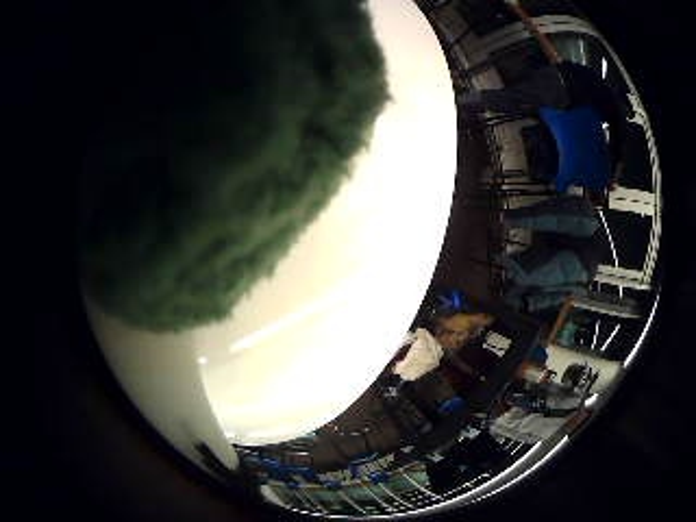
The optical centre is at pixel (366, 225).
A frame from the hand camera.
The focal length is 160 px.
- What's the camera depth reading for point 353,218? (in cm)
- Approximately 8.9 cm.
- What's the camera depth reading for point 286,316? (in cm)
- Approximately 7.7 cm.
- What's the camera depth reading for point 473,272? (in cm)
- Approximately 145.3 cm.
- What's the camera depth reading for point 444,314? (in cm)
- Approximately 80.1 cm.
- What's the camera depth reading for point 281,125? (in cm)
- Approximately 7.7 cm.
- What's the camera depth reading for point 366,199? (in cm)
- Approximately 9.2 cm.
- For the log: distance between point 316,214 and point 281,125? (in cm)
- 5.5 cm
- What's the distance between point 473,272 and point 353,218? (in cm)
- Somewhere around 183.1 cm.
